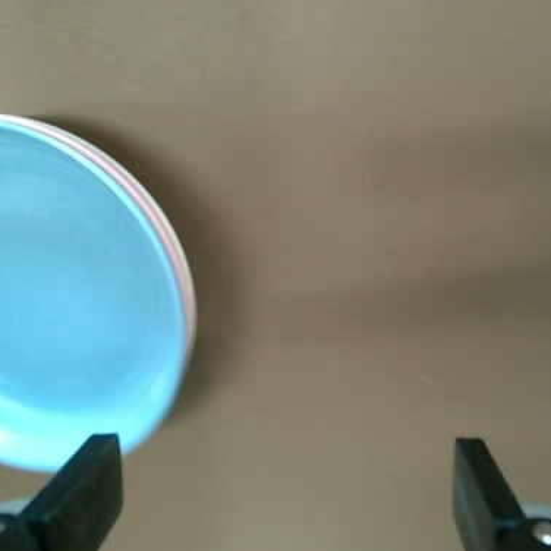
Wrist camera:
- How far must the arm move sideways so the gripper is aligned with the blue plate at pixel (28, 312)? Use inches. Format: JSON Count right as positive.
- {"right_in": -6.5}
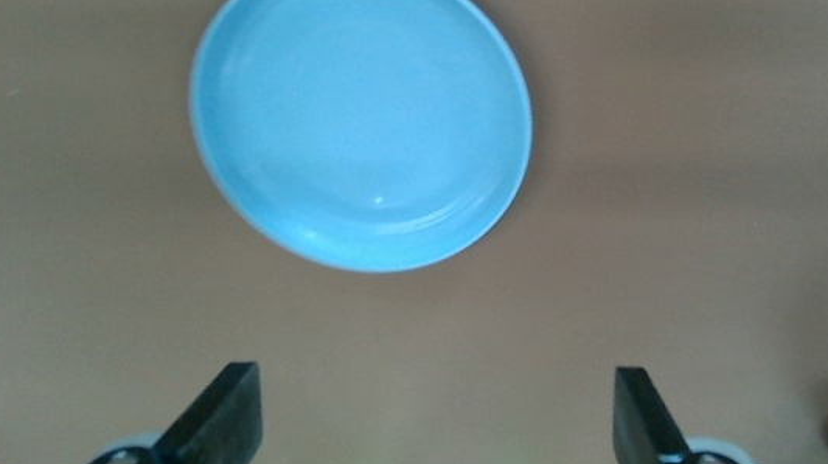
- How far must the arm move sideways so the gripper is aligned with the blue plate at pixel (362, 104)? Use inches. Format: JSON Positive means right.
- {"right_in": -2.3}
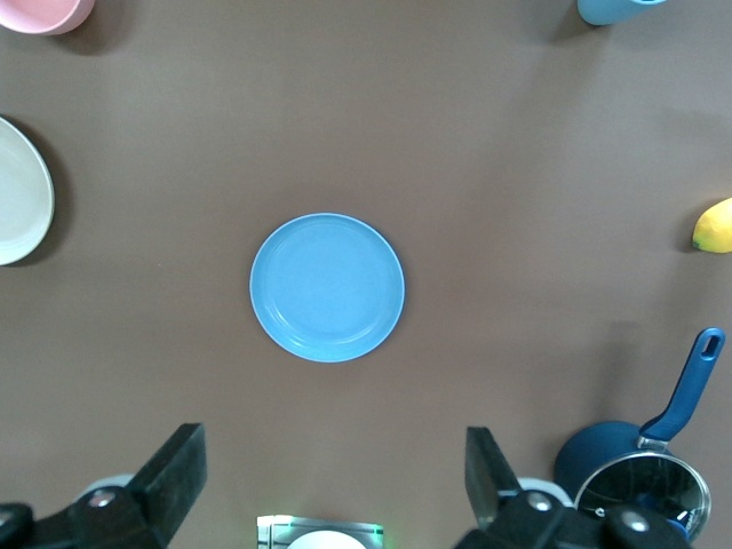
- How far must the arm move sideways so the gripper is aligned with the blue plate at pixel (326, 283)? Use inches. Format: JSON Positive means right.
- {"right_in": -1.6}
